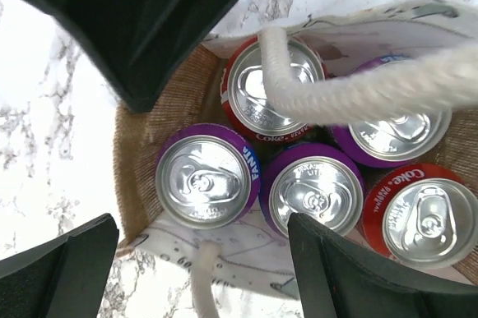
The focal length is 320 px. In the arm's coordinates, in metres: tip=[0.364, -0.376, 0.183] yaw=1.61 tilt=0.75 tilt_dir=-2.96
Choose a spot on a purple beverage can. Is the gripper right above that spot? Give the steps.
Purple beverage can: at (207, 180)
Where the gripper would land: (212, 204)
Gap right in the picture ~ -0.002 m
Gap up in the picture ~ 0.014 m
Picture right, in the arm's axes = (cos(yaw), sin(yaw)) = (cos(1.61), sin(1.61)) = (-0.039, 0.999)
Picture up, in the arm's axes = (-sin(yaw), cos(yaw)) = (-0.999, -0.039)
Move = gap right * picture right + gap up * picture up = -0.002 * (-0.039, 0.999) + 0.014 * (-0.999, -0.039) = (-0.014, -0.003) m
New position = tip + move = (0.364, -0.376) + (-0.014, -0.003) = (0.350, -0.379) m
Length of the move = sqrt((-0.014)**2 + (-0.003)**2) = 0.014 m
Lined up (within 0.02 m)? 0.014 < 0.02, so yes
